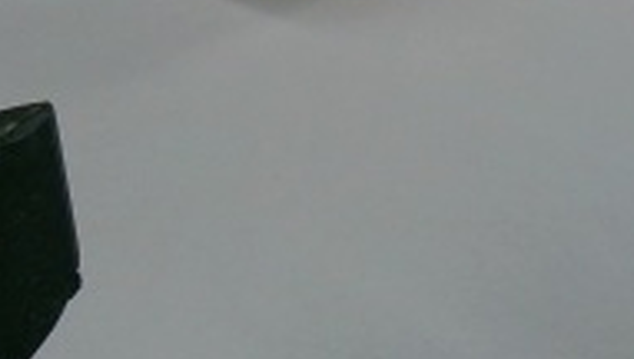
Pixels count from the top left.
depth to the surface at (542, 88):
240 mm
depth reading for the surface at (84, 144):
256 mm
the surface at (273, 34) or the surface at (589, 74) in front:
The surface at (589, 74)
larger camera distance the surface at (147, 48) or the surface at (609, 174):
The surface at (147, 48)
distance from camera to the surface at (340, 78):
264 mm
